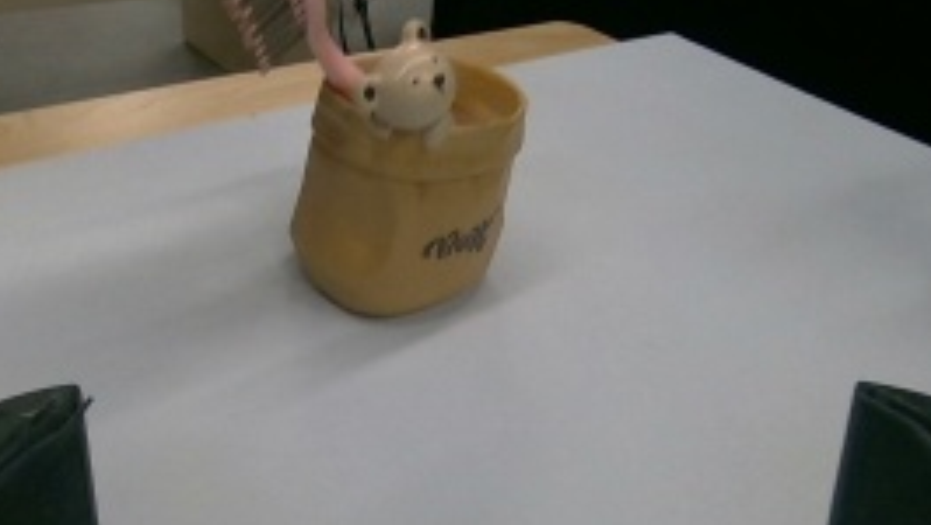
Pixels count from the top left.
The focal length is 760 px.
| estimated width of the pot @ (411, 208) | 7.5 cm |
